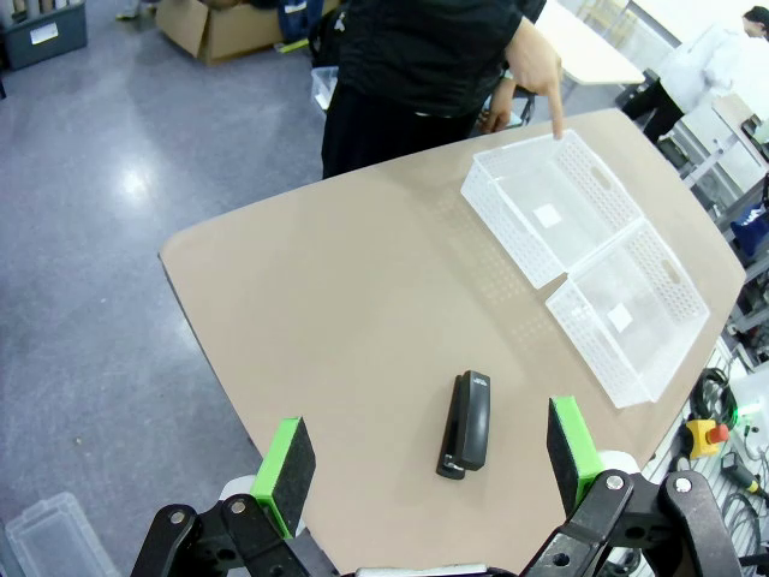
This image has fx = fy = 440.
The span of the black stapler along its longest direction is 121 mm.
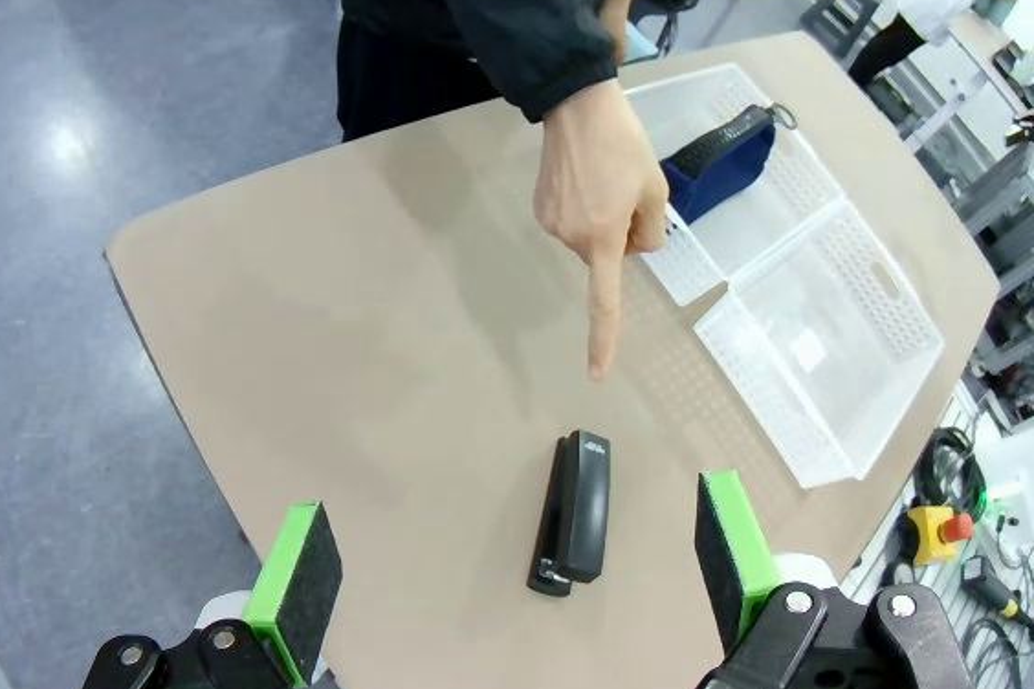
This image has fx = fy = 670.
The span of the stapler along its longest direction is 121 mm.
